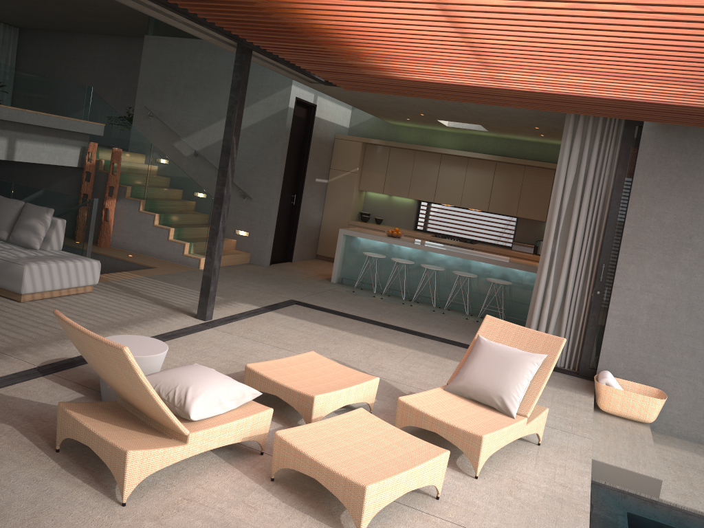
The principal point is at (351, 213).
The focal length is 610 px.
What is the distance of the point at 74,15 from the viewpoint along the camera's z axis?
13.4 m

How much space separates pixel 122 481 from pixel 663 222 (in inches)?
219

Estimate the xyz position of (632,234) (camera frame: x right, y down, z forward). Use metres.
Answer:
(2.93, 0.22, 6.35)

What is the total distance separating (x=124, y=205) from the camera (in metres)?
9.87

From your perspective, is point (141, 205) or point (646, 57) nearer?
point (646, 57)

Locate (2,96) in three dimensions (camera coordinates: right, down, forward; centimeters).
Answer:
(-490, -163, 852)

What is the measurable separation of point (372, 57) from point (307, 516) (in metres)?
3.46

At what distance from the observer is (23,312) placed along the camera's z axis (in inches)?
227

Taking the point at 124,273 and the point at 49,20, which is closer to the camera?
the point at 124,273

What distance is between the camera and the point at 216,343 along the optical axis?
19.2ft

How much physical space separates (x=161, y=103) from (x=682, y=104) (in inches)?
356

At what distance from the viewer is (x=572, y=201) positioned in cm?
707

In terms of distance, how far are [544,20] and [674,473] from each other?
4.24 metres

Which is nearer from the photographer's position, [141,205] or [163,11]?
[163,11]

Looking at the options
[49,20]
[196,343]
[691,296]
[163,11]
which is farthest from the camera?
[49,20]

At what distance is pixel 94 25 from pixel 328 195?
7137 mm

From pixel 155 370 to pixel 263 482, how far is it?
1.19 meters

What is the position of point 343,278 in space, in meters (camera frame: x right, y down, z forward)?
(-0.14, 1.08, 9.93)

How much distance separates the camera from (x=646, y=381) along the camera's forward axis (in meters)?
6.29

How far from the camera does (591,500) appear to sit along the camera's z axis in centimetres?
453

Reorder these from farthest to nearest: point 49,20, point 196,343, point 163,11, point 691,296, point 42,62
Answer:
point 42,62
point 49,20
point 691,296
point 196,343
point 163,11

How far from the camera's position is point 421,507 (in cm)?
345

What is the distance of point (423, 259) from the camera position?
9601mm
